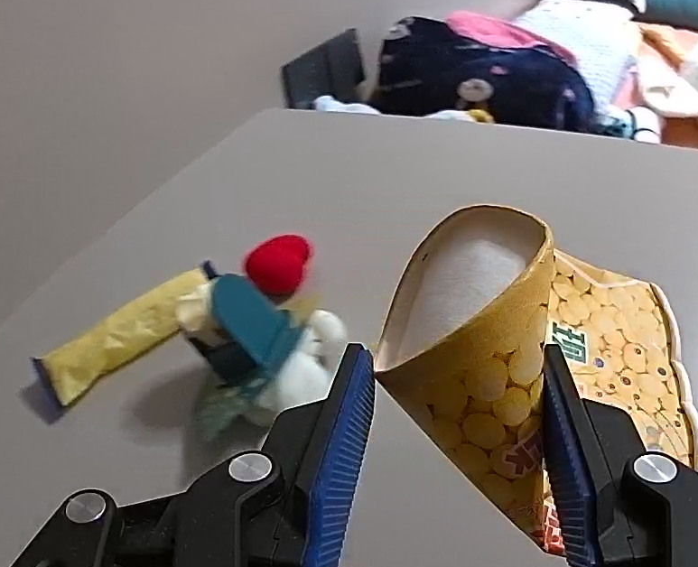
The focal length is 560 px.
Operator: Who's farther from the camera here, pixel (656, 445) or pixel (68, 8)?
Robot: pixel (68, 8)
Operator: Depth of pixel (400, 130) from the viewer? Write numbers in words.
Robot: five hundred thirty-one millimetres
Operator: Say the depth of pixel (32, 351). Write numbers in words.
Robot: three hundred sixty-nine millimetres
Operator: Could you estimate how far pixel (595, 515) is from the camera? Write numbers in words.
Robot: sixty-eight millimetres
Operator: Is pixel (475, 60) nearer than 300 millimetres to the camera or not? True or false?
Robot: false
Operator: depth of pixel (662, 458)
Write numbers in words.
Robot: seventy-two millimetres
